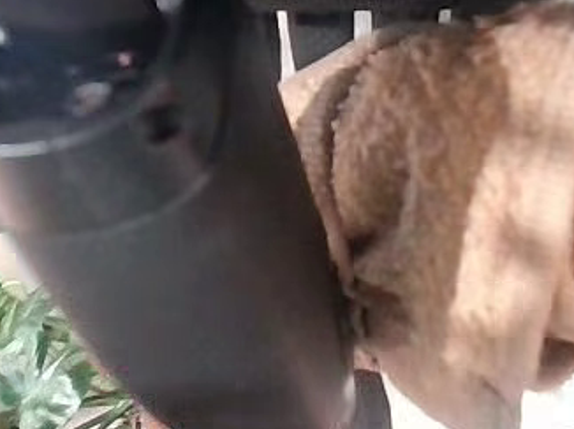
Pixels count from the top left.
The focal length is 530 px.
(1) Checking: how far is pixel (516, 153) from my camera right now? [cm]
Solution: 6.3 centimeters
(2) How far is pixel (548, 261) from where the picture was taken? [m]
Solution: 0.066 meters
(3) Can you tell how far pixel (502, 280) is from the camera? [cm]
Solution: 7.0 centimeters
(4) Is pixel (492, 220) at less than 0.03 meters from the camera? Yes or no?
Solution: no
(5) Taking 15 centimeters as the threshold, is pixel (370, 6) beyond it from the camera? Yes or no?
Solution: no
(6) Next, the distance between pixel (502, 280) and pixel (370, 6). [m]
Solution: 0.040 meters
